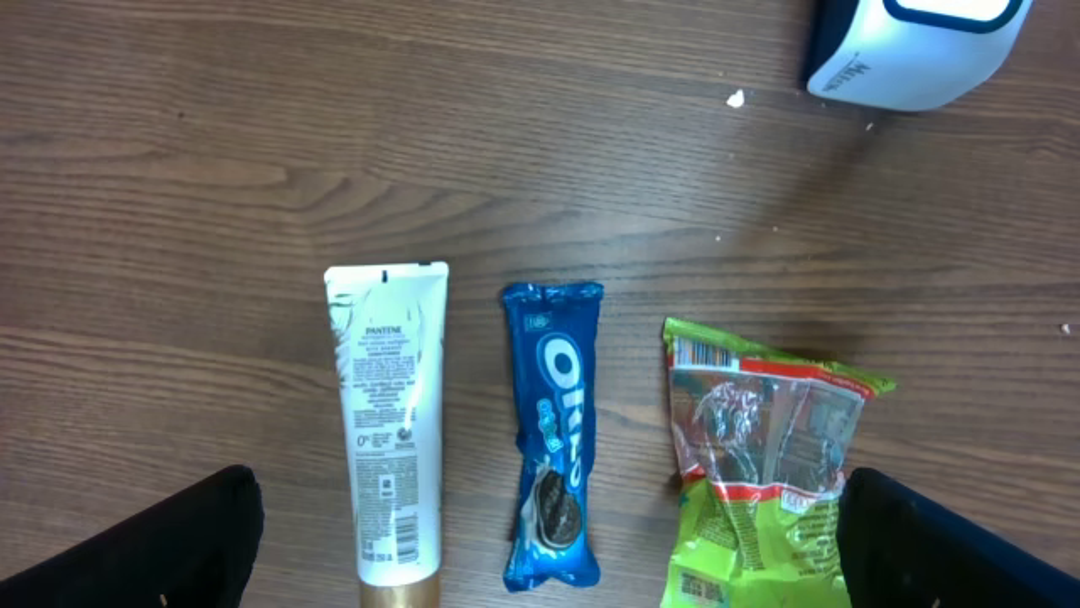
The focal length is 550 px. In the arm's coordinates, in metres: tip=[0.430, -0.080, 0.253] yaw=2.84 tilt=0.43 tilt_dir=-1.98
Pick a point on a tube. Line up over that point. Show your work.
Tube: at (383, 298)
Going straight down, the gripper lands at: (521, 350)
Offset right in the image ≈ -0.084 m
Offset up in the image ≈ 0.031 m
Image right, in the arm's axes = (cos(yaw), sin(yaw)) = (cos(2.84), sin(2.84)) = (-0.955, 0.297)
Image up, in the arm's axes = (-sin(yaw), cos(yaw)) = (-0.297, -0.955)
Move = offset right × image right + offset up × image up = -0.084 × (-0.955, 0.297) + 0.031 × (-0.297, -0.955) = (0.071, -0.055) m
Goal = tip + move = (0.430, -0.080) + (0.071, -0.055) = (0.501, -0.135) m
Length of the move = √(0.071² + (-0.055)²) = 0.090 m
Lined up before the move (within 0.02 m)? 0.090 ≥ 0.02, so no
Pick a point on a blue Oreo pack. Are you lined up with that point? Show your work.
Blue Oreo pack: at (552, 311)
Going straight down, the gripper lands at: (521, 350)
Offset right in the image ≈ 0.019 m
Offset up in the image ≈ 0.024 m
Image right, in the arm's axes = (cos(yaw), sin(yaw)) = (cos(2.84), sin(2.84)) = (-0.955, 0.297)
Image up, in the arm's axes = (-sin(yaw), cos(yaw)) = (-0.297, -0.955)
Move = offset right × image right + offset up × image up = 0.019 × (-0.955, 0.297) + 0.024 × (-0.297, -0.955) = (-0.025, -0.017) m
Goal = tip + move = (0.430, -0.080) + (-0.025, -0.017) = (0.405, -0.097) m
Length of the move = √((-0.025)² + (-0.017)²) = 0.030 m
Lined up (within 0.02 m)? 0.030 ≥ 0.02, so no
